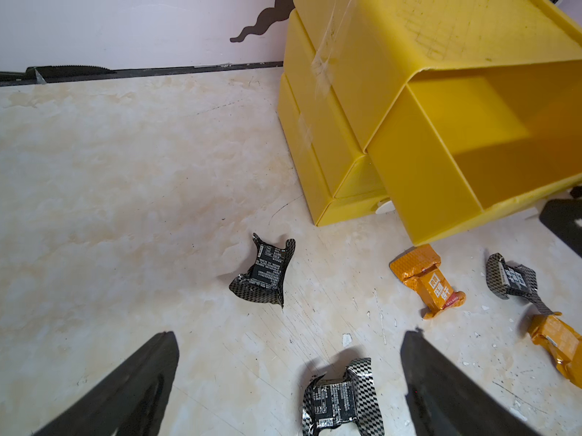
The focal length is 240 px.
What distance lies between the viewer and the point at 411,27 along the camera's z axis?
0.504 ft

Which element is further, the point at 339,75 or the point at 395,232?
the point at 395,232

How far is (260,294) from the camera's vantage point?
0.877 ft

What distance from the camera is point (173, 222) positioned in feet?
0.993

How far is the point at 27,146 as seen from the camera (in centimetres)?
30.3

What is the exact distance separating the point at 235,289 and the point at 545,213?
0.255 metres

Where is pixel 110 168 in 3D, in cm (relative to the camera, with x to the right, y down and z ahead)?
(-24.0, -6.2, 31.4)

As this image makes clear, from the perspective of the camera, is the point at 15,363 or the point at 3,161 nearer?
the point at 15,363

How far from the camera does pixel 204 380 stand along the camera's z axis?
0.811 feet

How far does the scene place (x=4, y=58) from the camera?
13.51 inches

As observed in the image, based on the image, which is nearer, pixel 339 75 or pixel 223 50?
pixel 339 75

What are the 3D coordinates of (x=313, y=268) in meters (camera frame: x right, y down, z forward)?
(0.028, 0.060, 0.314)

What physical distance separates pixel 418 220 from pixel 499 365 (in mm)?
281

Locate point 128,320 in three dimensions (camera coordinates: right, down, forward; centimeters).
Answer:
(-17.0, 10.0, 25.4)

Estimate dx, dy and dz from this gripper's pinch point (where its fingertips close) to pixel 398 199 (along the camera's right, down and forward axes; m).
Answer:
(0.077, -0.059, 0.075)

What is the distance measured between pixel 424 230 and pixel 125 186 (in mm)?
337

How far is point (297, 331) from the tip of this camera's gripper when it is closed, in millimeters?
199

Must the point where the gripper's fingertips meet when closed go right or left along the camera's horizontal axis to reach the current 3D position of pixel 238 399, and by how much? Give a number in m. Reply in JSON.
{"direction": "left", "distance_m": 0.050}

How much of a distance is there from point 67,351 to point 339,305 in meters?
0.285

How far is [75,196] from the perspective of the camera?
0.292 m

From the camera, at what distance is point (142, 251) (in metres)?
0.282

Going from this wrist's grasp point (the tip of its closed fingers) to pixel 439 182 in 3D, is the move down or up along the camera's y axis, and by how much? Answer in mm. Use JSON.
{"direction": "up", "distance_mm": 66}

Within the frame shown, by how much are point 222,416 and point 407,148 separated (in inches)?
10.77

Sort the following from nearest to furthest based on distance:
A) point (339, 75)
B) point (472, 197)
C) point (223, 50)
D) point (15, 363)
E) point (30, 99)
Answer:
point (472, 197) < point (339, 75) < point (15, 363) < point (30, 99) < point (223, 50)

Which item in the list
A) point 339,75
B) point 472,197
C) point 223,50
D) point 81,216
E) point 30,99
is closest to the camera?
point 472,197

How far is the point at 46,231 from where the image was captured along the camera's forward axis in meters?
0.271

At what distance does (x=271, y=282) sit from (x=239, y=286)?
1.41 inches
